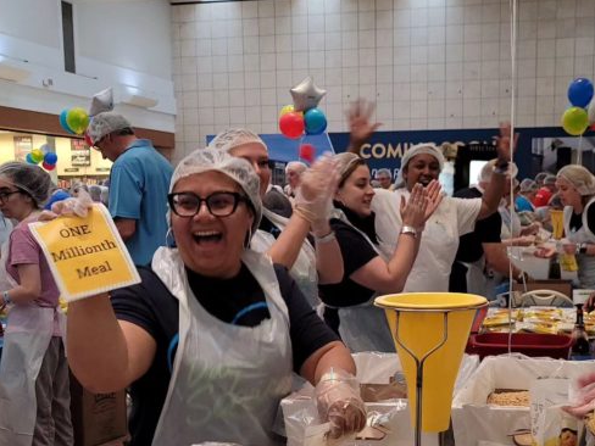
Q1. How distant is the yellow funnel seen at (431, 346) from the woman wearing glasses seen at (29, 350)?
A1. Straight line: 2.91 meters.

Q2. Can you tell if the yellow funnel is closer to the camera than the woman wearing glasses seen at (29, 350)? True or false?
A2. True

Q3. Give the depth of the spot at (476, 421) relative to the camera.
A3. Maybe 2.48 meters.

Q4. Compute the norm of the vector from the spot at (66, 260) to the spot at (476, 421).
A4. Roughly 1.06 meters in a straight line.

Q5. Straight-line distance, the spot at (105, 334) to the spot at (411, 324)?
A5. Roughly 0.61 meters.

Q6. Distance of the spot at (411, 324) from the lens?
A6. Maybe 1.98 meters.

